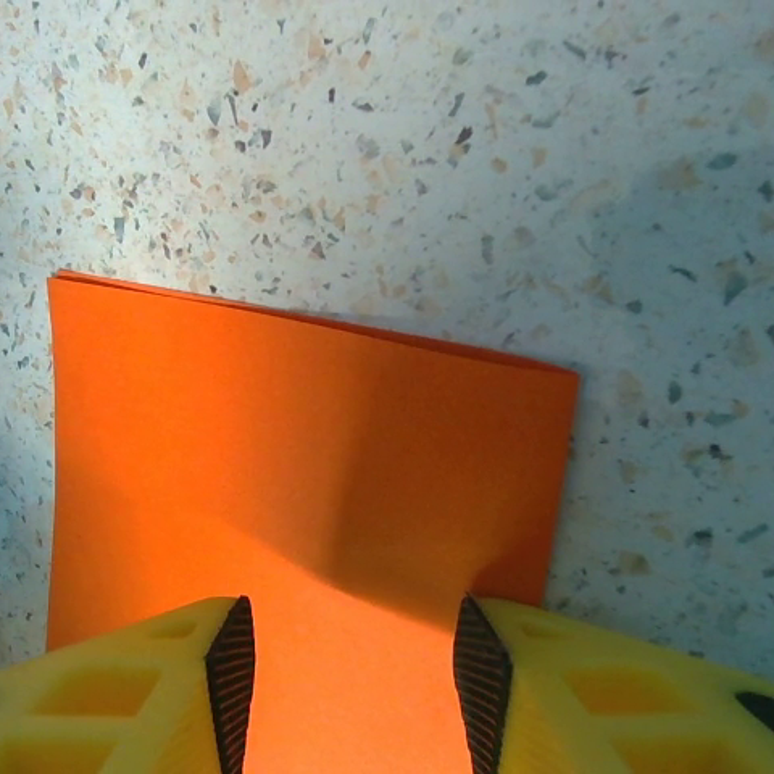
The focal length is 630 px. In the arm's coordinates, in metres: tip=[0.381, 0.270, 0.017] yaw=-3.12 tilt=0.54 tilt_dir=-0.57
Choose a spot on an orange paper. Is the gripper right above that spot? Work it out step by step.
Orange paper: pixel (342, 474)
Going straight down, the gripper lands at: (378, 605)
Gap right in the image ~ -0.006 m
Gap up in the image ~ 0.021 m
Image right, in the arm's axes = (cos(yaw), sin(yaw)) = (cos(-3.12), sin(-3.12)) = (-1.000, -0.022)
Image up, in the arm's axes = (-sin(yaw), cos(yaw)) = (0.022, -1.000)
Move = gap right * image right + gap up * image up = -0.006 * (-1.000, -0.022) + 0.021 * (0.022, -1.000) = (0.006, -0.021) m
Goal = tip + move = (0.381, 0.270) + (0.006, -0.021) = (0.387, 0.249) m
Length of the move = sqrt(0.006**2 + (-0.021)**2) = 0.022 m
Lined up (within 0.02 m)? 0.022 >= 0.02, so no
